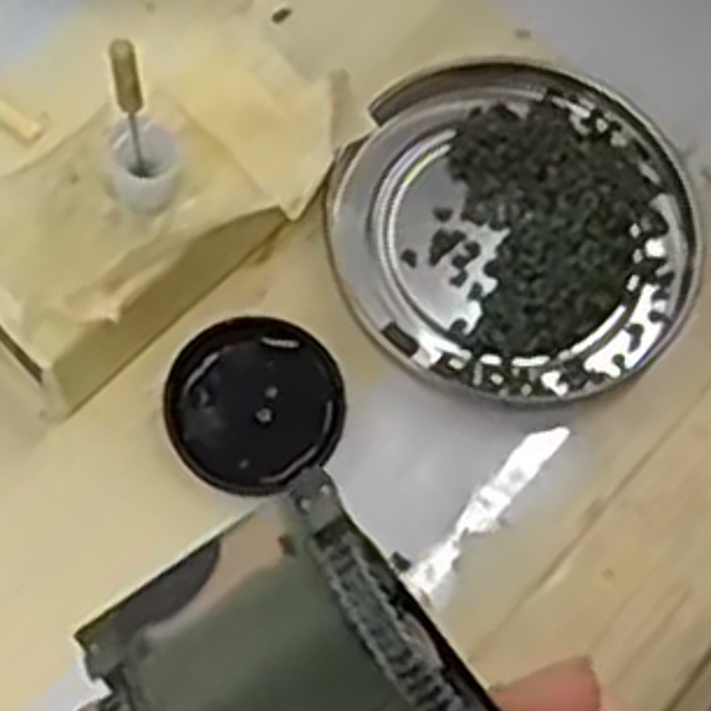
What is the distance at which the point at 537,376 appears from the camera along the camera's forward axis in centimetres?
30.6

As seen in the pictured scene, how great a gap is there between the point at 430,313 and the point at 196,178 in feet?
0.200

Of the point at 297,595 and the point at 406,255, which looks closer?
the point at 297,595

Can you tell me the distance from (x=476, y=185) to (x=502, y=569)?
0.084m

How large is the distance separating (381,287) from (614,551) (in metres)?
0.072

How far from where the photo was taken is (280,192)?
10.98 inches

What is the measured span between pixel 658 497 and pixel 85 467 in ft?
0.381

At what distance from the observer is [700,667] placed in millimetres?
295

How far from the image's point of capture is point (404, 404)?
30.2cm

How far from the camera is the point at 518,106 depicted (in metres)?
0.328

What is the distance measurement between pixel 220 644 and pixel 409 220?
5.52 inches

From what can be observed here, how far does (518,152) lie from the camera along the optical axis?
32.1 cm

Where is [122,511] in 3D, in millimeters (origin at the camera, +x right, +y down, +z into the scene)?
(-46, 30, 287)

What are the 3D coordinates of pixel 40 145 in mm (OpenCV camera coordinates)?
(-69, -46, 315)

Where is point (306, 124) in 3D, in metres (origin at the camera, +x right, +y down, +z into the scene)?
(-0.010, -0.046, 0.284)

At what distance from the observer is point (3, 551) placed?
286 millimetres

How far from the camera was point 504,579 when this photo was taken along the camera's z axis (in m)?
0.293

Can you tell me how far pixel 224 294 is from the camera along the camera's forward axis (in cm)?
30.8
